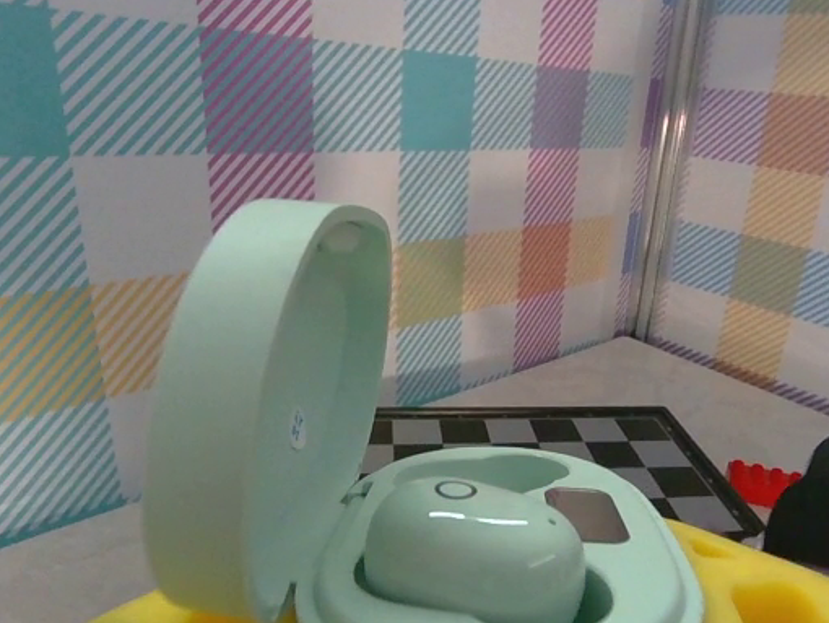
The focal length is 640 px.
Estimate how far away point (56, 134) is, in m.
0.404
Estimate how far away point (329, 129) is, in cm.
53.4
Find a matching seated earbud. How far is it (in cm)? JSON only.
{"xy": [483, 552], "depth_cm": 6.0}
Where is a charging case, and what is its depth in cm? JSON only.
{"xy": [238, 488], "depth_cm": 5.1}
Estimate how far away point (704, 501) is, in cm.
47.2
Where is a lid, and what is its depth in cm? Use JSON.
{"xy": [234, 535], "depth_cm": 5.2}
